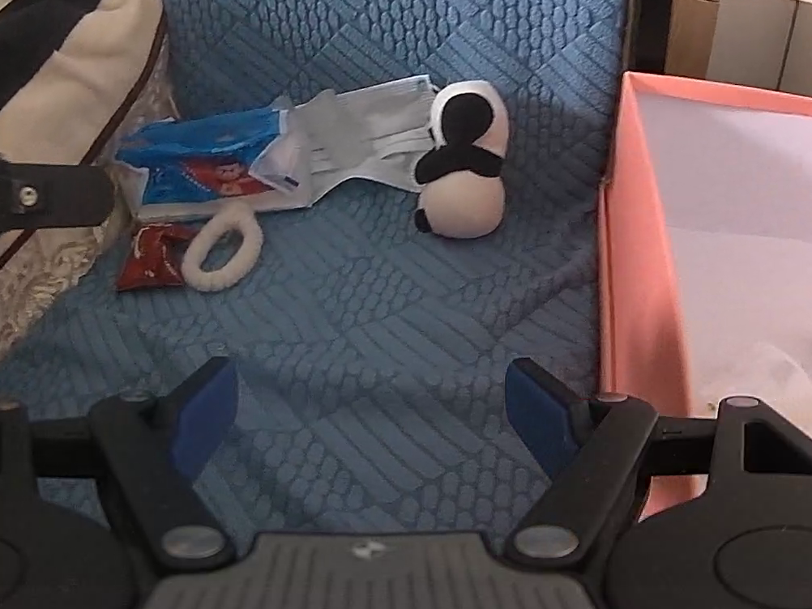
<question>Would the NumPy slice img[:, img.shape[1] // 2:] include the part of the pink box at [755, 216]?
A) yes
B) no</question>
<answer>A</answer>
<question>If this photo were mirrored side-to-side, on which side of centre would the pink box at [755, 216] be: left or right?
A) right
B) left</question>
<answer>B</answer>
